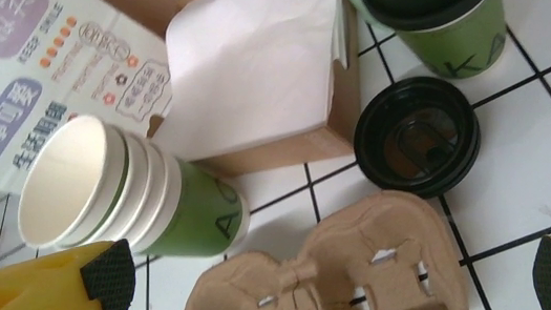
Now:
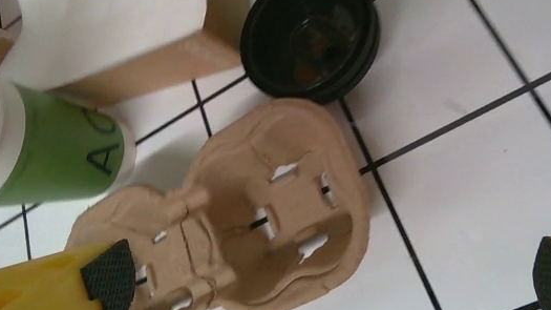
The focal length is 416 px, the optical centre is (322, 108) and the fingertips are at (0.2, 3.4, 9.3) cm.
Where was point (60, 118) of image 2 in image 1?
[201, 186]
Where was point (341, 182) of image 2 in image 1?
[442, 273]
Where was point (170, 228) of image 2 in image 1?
[282, 294]
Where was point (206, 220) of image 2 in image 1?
[315, 292]
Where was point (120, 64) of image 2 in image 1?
[252, 146]
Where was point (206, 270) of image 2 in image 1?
out of view
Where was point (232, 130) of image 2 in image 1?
[345, 213]
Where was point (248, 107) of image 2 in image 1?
[357, 194]
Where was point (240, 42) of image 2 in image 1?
[354, 136]
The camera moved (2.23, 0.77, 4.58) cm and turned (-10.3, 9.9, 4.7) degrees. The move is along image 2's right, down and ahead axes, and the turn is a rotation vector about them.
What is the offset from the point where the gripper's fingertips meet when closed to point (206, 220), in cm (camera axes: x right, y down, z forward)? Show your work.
Match in image 1: (315, 292)
Lens distortion: small
With the camera's turn undone = (315, 292) rotated by (10.3, -9.9, -4.7) degrees = (256, 213)
Shift in x = 256 - 206 = 50 px
Pixels from centre = 256 - 322 = -66 px
Depth = (focal length * move right - pixels from centre * move ahead) / shift = (416 * 2.23 - (-66) * 4.58) / 50 = (927.68 - (-302.28)) / 50 = 1229.96 / 50 = 24.6 cm
Right of the camera = (x - centre x) * depth / focal length = (206 - 322) * 24.6 / 416 = -6.9 cm
Down from the camera = (y - centre y) * depth / focal length = (220 - 108) * 24.6 / 416 = 6.6 cm
Offset = (right, down, depth) - fingertips = (-6.9, 6.6, 24.6) - (0.2, 3.4, 9.3) = (-7.1, 3.2, 15.3) cm
Between the fingers? no
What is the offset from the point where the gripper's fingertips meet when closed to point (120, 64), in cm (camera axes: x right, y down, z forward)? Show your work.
Match in image 1: (252, 146)
Lens distortion: small
With the camera's turn undone = (252, 146) rotated by (10.3, -9.9, -4.7) degrees = (176, 80)
Shift in x = 176 - 120 = 56 px
Pixels from centre = 176 - 322 = -146 px
Depth = (focal length * move right - pixels from centre * move ahead) / shift = (416 * 2.23 - (-146) * 4.58) / 56 = (927.68 - (-668.68)) / 56 = 1596.36 / 56 = 28.5 cm
Right of the camera ≈ -14.1 cm
Down from the camera ≈ -3.0 cm
Offset = (right, down, depth) - fingertips = (-14.1, -3.0, 28.5) - (0.2, 3.4, 9.3) = (-14.3, -6.4, 19.2) cm
Between the fingers? no
